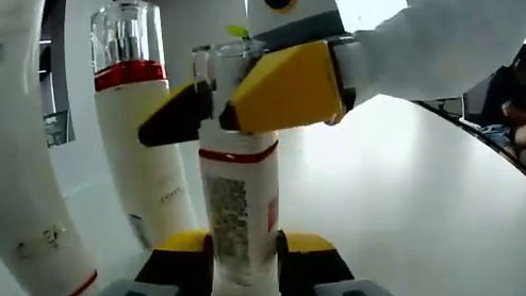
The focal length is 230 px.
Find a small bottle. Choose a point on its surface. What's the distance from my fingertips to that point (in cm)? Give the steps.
Where the fingertips would meet: at (235, 215), depth ≈ 12.4 cm
Small bottle: at (240, 165), depth ≈ 7.5 cm
Forward = object depth - fingertip depth = 7.5 - 12.4 = -4.9 cm
Right of the fingertips ≈ 0.2 cm
Down from the fingertips ≈ -3.8 cm
Straight-line distance = √(forward² + right² + down²) = √((-4.9)² + 0.2² + (-3.8)²) = 6.2 cm
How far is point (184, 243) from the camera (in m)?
0.090
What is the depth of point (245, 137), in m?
0.073
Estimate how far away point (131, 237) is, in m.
0.155
